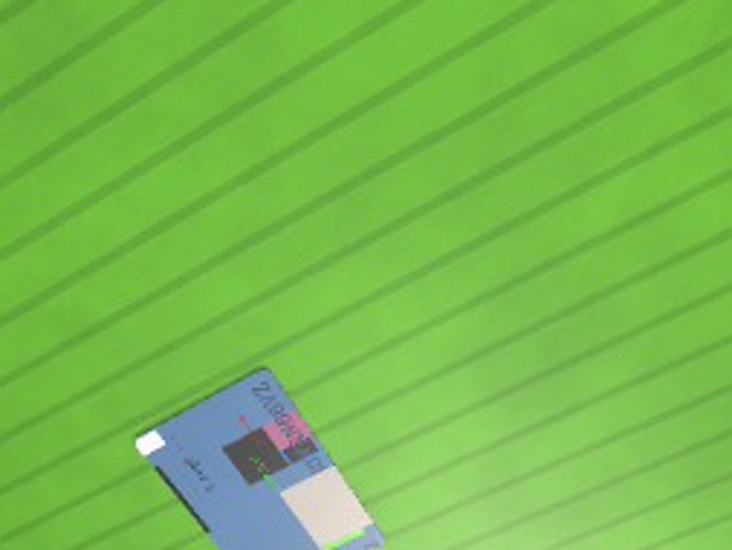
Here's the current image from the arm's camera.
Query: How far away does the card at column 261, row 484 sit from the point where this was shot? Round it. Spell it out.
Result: Twenty-five centimetres.
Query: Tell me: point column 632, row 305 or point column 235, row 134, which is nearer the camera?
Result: Point column 235, row 134.
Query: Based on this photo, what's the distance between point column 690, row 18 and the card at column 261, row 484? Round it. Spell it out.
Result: Nineteen centimetres.
